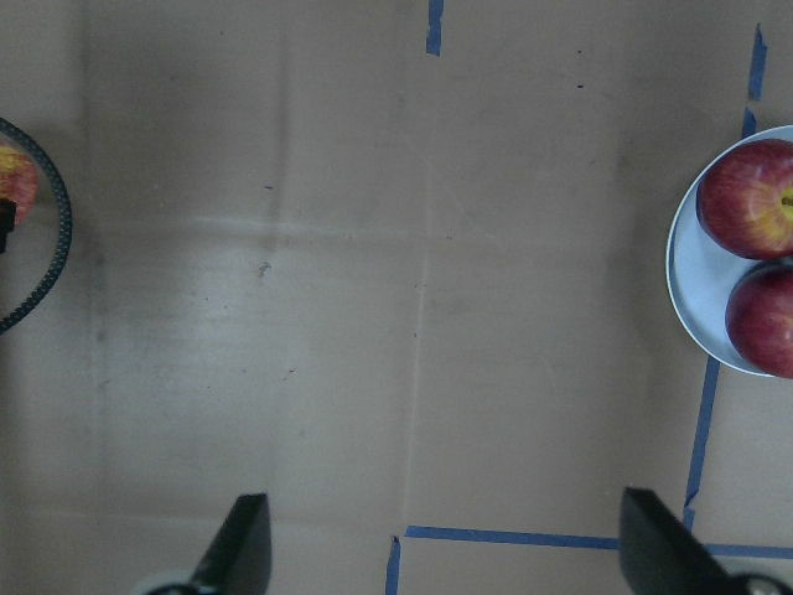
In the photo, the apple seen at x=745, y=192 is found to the right of the gripper.
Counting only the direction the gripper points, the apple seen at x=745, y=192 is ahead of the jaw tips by 0.211 metres.
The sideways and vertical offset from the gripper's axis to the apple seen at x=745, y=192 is 0.202 metres right and 0.103 metres up.
